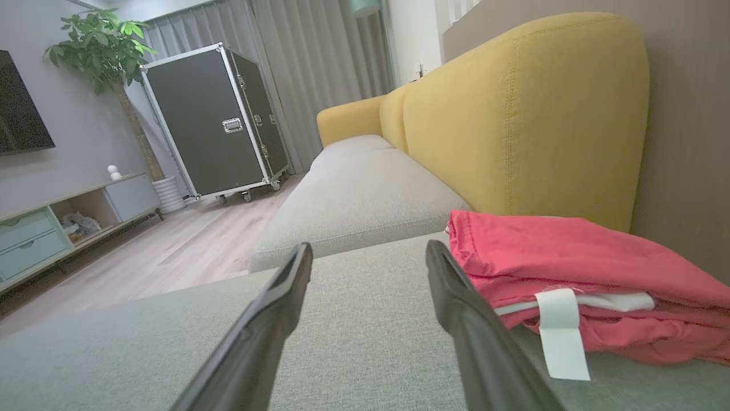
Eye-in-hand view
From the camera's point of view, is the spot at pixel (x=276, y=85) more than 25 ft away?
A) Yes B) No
B)
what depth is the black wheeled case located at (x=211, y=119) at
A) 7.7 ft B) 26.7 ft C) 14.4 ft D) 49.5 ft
A)
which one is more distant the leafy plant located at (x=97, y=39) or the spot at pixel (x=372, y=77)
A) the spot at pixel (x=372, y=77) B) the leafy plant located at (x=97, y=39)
A)
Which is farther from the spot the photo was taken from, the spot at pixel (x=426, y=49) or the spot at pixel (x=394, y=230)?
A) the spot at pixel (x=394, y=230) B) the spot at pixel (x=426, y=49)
B)
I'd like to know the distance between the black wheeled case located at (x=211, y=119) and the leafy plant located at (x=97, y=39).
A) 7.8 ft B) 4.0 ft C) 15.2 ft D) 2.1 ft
B)
